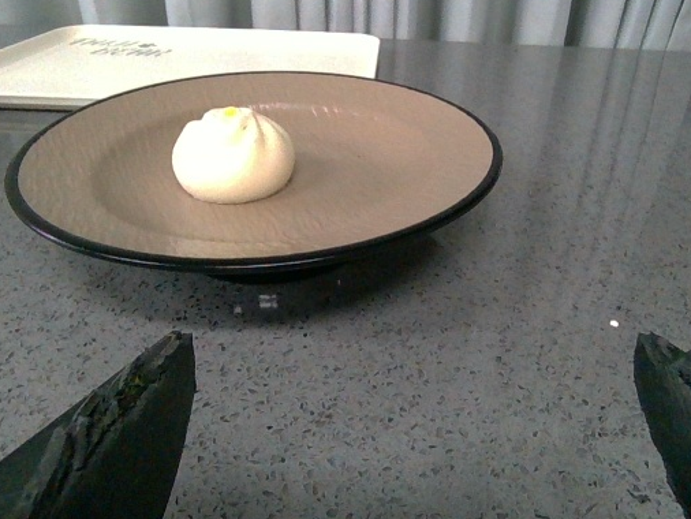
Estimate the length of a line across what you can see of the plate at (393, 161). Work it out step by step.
Actual size ≈ 20.2 cm
Edge pixels: (7, 174), (499, 174)
Apparent size = 499 − 7 = 492 px
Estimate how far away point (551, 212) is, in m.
0.31
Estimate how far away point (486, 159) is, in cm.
24.3
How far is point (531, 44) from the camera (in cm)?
70.3
